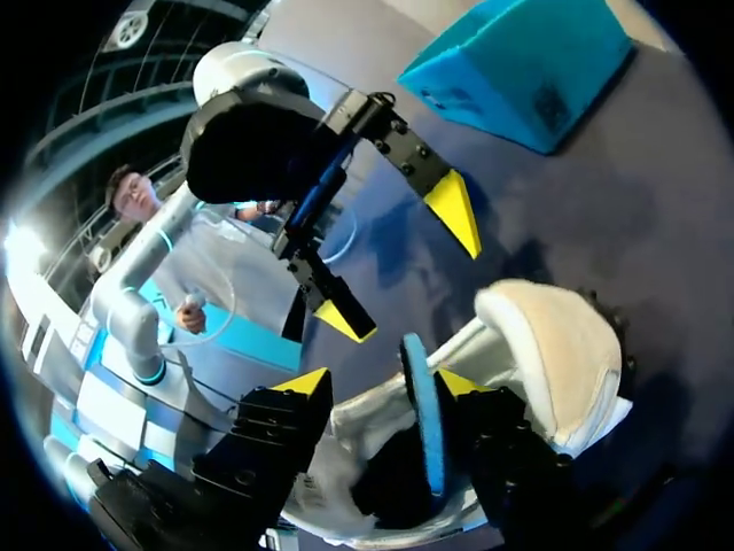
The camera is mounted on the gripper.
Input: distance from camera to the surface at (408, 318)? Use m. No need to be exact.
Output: ~0.29 meters.
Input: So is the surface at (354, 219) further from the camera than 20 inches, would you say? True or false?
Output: True.
